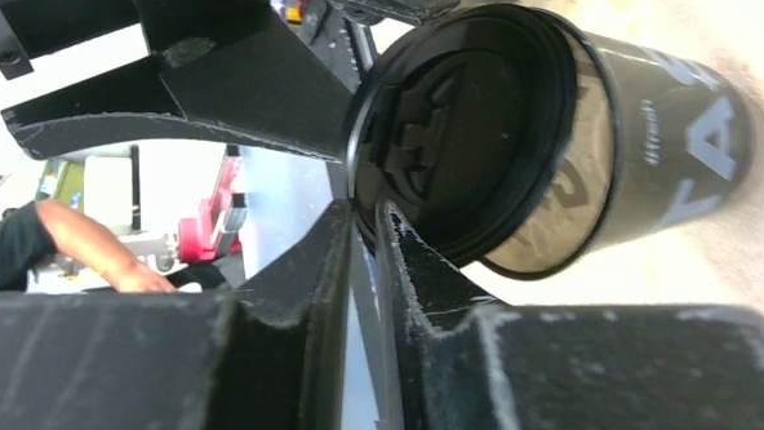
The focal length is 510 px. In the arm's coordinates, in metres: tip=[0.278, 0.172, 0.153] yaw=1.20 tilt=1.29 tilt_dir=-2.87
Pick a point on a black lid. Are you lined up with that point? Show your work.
Black lid: pixel (458, 120)
Going straight down, the gripper lands at: (363, 209)
Gap right in the picture ≈ 0.010 m
Gap up in the picture ≈ 0.026 m
Picture right, in the arm's axes = (cos(yaw), sin(yaw)) = (cos(1.20), sin(1.20)) = (0.362, 0.932)
Picture up, in the arm's axes = (-sin(yaw), cos(yaw)) = (-0.932, 0.362)
Move = gap right × picture right + gap up × picture up = 0.010 × (0.362, 0.932) + 0.026 × (-0.932, 0.362) = (-0.021, 0.019) m
Goal = tip + move = (0.278, 0.172) + (-0.021, 0.019) = (0.257, 0.191) m
Length of the move = √((-0.021)² + 0.019²) = 0.028 m
Lined up (within 0.02 m)? 0.028 ≥ 0.02, so no
